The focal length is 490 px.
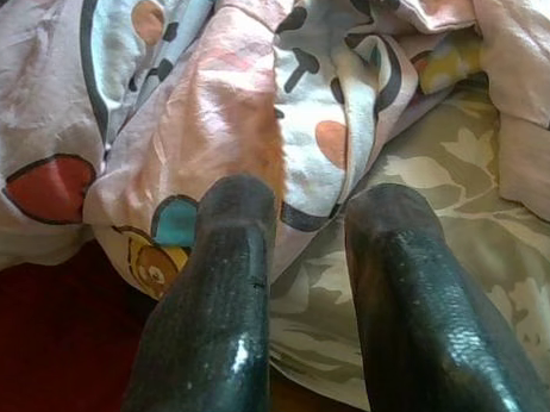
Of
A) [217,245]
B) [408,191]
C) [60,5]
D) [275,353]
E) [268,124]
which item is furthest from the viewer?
[275,353]

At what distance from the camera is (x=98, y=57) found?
1.099 ft

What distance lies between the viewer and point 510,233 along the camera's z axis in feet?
0.94

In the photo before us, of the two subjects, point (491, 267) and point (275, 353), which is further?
point (275, 353)

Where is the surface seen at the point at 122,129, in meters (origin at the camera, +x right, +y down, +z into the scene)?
(-0.114, -0.057, 0.351)

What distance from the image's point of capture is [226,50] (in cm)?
32.6

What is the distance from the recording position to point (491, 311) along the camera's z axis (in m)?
0.06

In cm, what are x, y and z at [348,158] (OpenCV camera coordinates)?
(4.4, -2.8, 28.7)

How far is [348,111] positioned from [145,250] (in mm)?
161

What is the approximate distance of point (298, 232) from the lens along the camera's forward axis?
28.0 cm

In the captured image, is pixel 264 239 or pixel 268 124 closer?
pixel 264 239

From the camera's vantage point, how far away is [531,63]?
26.4 cm

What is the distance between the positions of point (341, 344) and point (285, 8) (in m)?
0.26

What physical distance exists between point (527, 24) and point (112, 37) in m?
0.28

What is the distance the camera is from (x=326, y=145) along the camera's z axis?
279 mm

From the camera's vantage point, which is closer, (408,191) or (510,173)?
(408,191)

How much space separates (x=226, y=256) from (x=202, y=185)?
0.24 meters

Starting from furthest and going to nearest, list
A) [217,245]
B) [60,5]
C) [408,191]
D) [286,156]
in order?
[60,5], [286,156], [408,191], [217,245]

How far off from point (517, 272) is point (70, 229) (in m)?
0.32

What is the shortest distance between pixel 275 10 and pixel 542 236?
0.24m

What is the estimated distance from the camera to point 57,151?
1.073 ft

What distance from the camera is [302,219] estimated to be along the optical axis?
276 millimetres

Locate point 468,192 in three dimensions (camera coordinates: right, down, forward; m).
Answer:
(0.120, -0.009, 0.298)
